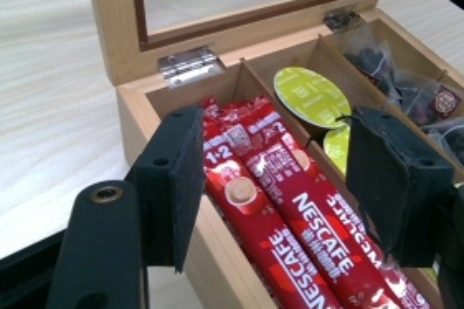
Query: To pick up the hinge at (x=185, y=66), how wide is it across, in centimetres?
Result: 1.8 cm
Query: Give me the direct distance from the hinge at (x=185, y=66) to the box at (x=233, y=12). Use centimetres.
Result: 4.9 cm
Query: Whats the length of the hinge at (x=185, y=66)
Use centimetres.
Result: 3.6 cm
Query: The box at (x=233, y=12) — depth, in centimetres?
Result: 23.4 cm
